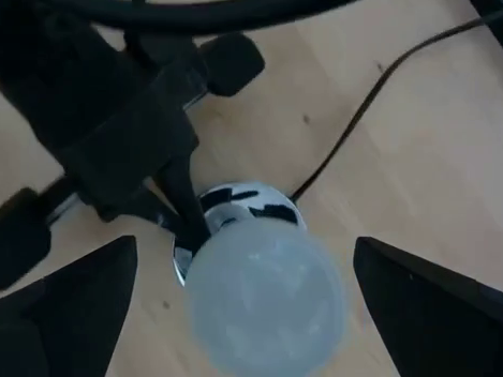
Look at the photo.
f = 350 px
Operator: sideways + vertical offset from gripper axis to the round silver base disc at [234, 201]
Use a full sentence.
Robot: To line the gripper up with the round silver base disc at [234, 201] in its own frame, it should move 5 millimeters right and 43 millimeters down.
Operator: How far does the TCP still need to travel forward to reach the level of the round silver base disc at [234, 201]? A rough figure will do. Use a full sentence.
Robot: Counting only the direction the gripper points, the round silver base disc at [234, 201] is ahead of the jaw tips by 137 millimeters.
